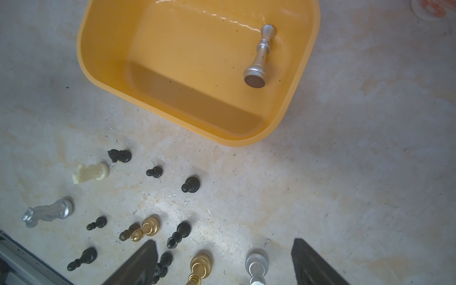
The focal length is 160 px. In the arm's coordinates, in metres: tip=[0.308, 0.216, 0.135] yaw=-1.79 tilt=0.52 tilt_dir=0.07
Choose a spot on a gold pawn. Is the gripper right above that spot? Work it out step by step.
Gold pawn: at (201, 262)
Where the gripper would land: (241, 192)
Gap right in the picture ≈ -0.050 m
Gap up in the picture ≈ -0.086 m
Picture right, in the arm's axes = (cos(yaw), sin(yaw)) = (cos(-1.79), sin(-1.79)) = (-0.217, -0.976)
Picture up, in the arm's axes = (-sin(yaw), cos(yaw)) = (0.976, -0.217)
Move = gap right × picture right + gap up × picture up = -0.050 × (-0.217, -0.976) + (-0.086) × (0.976, -0.217) = (-0.073, 0.067) m
Goal = tip + move = (0.308, 0.216) + (-0.073, 0.067) = (0.235, 0.283) m
Length of the move = √((-0.073)² + 0.067²) = 0.099 m
Lined up (within 0.02 m)? 0.099 ≥ 0.02, so no
